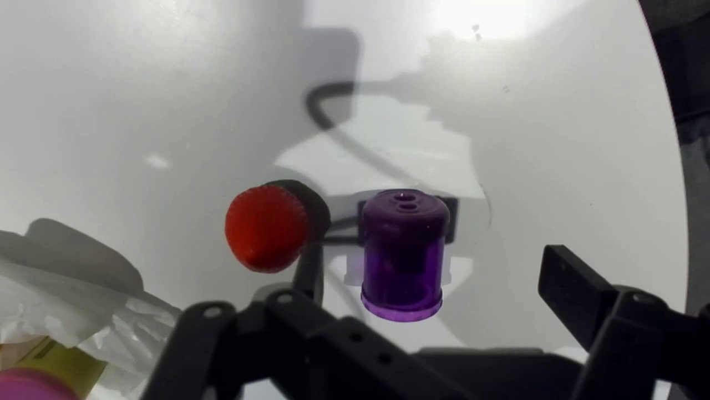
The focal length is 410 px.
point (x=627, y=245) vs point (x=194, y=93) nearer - point (x=194, y=93)
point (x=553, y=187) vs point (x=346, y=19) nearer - point (x=346, y=19)
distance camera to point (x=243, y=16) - 0.198 m
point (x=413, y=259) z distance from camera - 0.205 m
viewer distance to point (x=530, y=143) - 0.227 m
